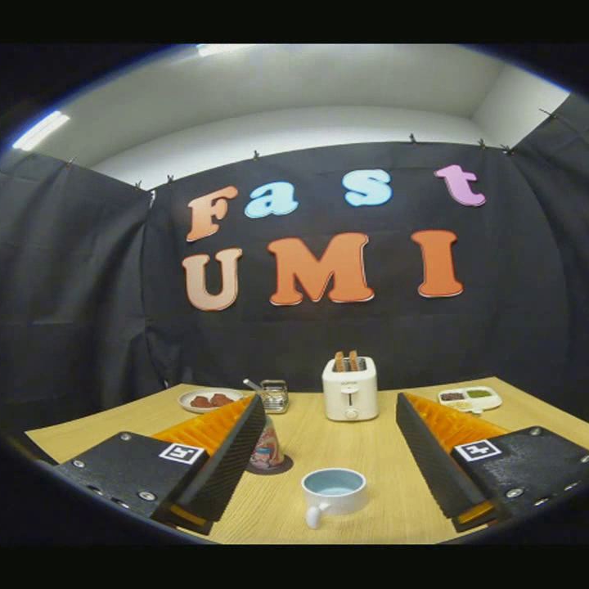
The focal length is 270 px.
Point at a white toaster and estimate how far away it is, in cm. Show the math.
Position in the image: (349, 387)
Edges: (323, 391), (376, 387)
Apparent span = sqrt((376 - 323)**2 + (391 - 387)**2) = 53 px
Actual span ~ 13.1 cm
Depth = focal length * actual span / apparent span = 270 * 13.1 / 53 = 66.7 cm
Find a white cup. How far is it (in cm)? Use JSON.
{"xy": [334, 485], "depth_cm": 33.1}
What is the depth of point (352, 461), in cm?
44.5
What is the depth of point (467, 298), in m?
0.916
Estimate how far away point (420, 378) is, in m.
0.943
